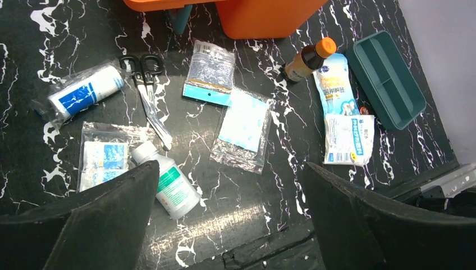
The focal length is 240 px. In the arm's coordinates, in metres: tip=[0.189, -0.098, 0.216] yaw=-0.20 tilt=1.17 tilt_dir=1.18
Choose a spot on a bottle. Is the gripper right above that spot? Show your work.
Bottle: at (177, 195)
Where the gripper would land: (175, 182)
Offset right in the image: about 0.003 m
Offset up in the image: about -0.016 m
Image right, in the arm's axes = (cos(yaw), sin(yaw)) = (cos(-0.20), sin(-0.20)) = (0.980, -0.199)
Image up, in the arm's axes = (-sin(yaw), cos(yaw)) = (0.199, 0.980)
Move = offset right * image right + offset up * image up = 0.003 * (0.980, -0.199) + (-0.016) * (0.199, 0.980) = (0.000, -0.016) m
Target = tip + move = (0.189, -0.098) + (0.000, -0.016) = (0.189, -0.114) m
Length of the move = sqrt(0.000^2 + (-0.016)^2) = 0.016 m
Lined up (within 0.02 m)? 0.016 < 0.02, so yes
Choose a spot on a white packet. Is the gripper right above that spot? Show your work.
White packet: at (349, 129)
Where the gripper would land: (175, 182)
Offset right in the image: about 0.315 m
Offset up in the image: about 0.107 m
Image right, in the arm's axes = (cos(yaw), sin(yaw)) = (cos(-0.20), sin(-0.20)) = (0.980, -0.199)
Image up, in the arm's axes = (-sin(yaw), cos(yaw)) = (0.199, 0.980)
Move = offset right * image right + offset up * image up = 0.315 * (0.980, -0.199) + 0.107 * (0.199, 0.980) = (0.330, 0.042) m
Target = tip + move = (0.189, -0.098) + (0.330, 0.042) = (0.519, -0.056) m
Length of the move = sqrt(0.330^2 + 0.042^2) = 0.333 m
Lined up (within 0.02 m)? 0.333 >= 0.02, so no
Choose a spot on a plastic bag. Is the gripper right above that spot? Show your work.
Plastic bag: at (238, 148)
Where the gripper would land: (175, 182)
Offset right in the image: about 0.103 m
Offset up in the image: about 0.059 m
Image right, in the arm's axes = (cos(yaw), sin(yaw)) = (cos(-0.20), sin(-0.20)) = (0.980, -0.199)
Image up, in the arm's axes = (-sin(yaw), cos(yaw)) = (0.199, 0.980)
Move = offset right * image right + offset up * image up = 0.103 * (0.980, -0.199) + 0.059 * (0.199, 0.980) = (0.113, 0.037) m
Target = tip + move = (0.189, -0.098) + (0.113, 0.037) = (0.302, -0.061) m
Length of the move = sqrt(0.113^2 + 0.037^2) = 0.119 m
Lined up (within 0.02 m)? 0.119 >= 0.02, so no
